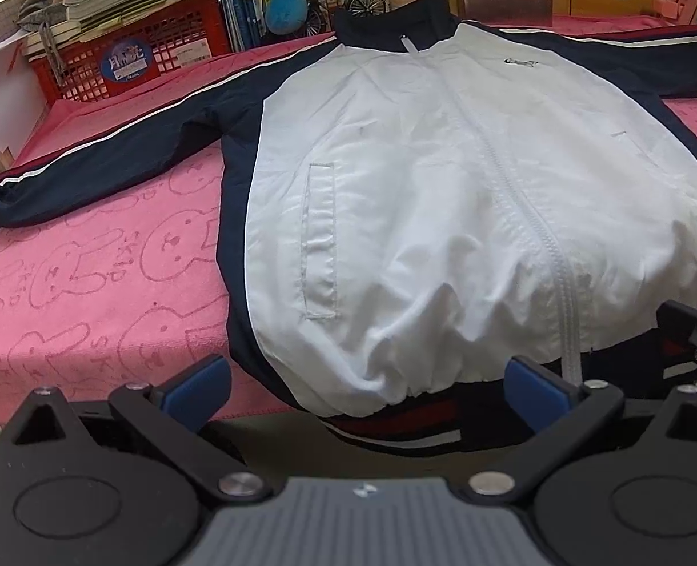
Prompt: Judging by depth only, is the jacket located at x=457, y=185 nearer to the viewer than the point at x=653, y=42? Return JSON.
Response: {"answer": true}

Prompt: Please report the distance between the lens and the point at x=433, y=65. In mm, please. Return JSON.
Response: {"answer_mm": 441}

Prompt: Nearer to camera: the point at x=566, y=88, or the point at x=283, y=298? Return JSON.
Response: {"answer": "point at x=283, y=298"}

Prompt: Can you see whether the point at x=91, y=182 or the point at x=585, y=33 is farther from the camera? Return JSON.
Response: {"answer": "point at x=585, y=33"}

